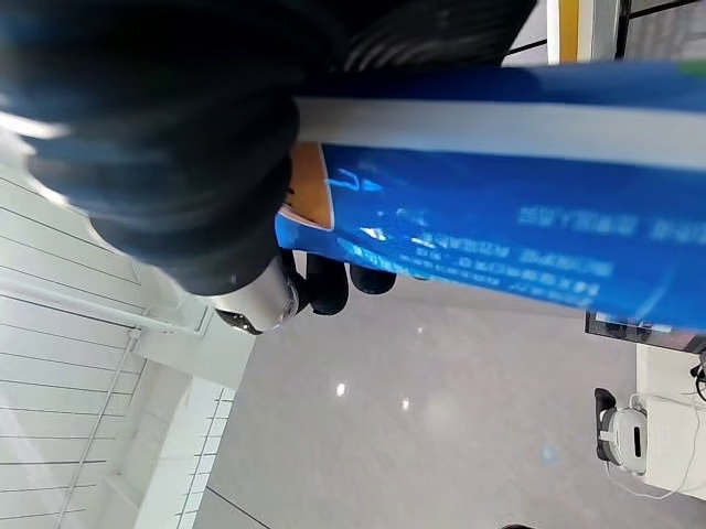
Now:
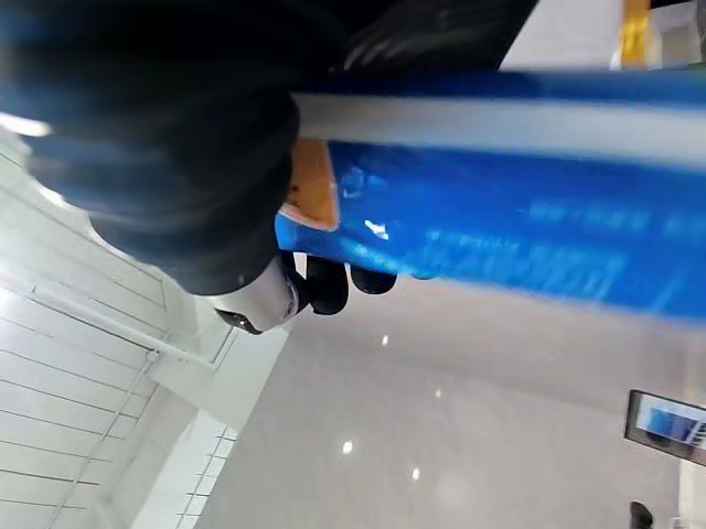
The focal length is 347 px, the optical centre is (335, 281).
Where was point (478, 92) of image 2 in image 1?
on the gripper
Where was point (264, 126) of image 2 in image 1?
on the gripper
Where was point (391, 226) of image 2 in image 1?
on the gripper
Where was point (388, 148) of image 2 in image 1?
on the gripper
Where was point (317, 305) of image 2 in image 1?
on the gripper
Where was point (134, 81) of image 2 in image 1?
on the gripper
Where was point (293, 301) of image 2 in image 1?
on the gripper
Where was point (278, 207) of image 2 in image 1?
on the gripper
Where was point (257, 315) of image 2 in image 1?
on the gripper
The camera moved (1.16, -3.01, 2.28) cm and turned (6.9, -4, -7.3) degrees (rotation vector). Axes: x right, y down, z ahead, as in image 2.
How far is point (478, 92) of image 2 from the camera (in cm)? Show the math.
Match in image 1: it moves with the camera, so can't triangulate
Estimated depth ≈ 6.2 cm
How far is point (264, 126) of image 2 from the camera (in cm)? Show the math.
Match in image 1: it moves with the camera, so can't triangulate
Estimated depth ≈ 6.3 cm
